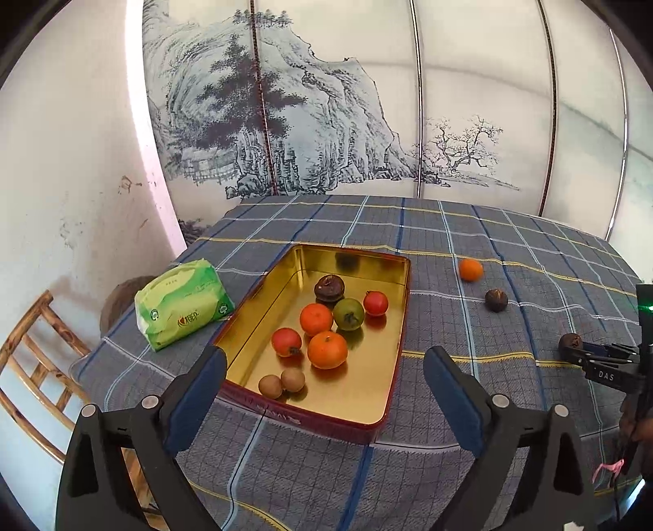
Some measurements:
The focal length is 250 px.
The green tissue pack at x=183, y=306 appears at a camera distance of twenty-nine centimetres.
The depth of the painted screen at x=326, y=122 is sixty-eight centimetres.
From the camera's viewpoint, the closer of point x=243, y=247 and the gold-lined tin at x=359, y=384 is the gold-lined tin at x=359, y=384.
The gold-lined tin at x=359, y=384 and point x=441, y=356 sit about seventeen centimetres from each other.
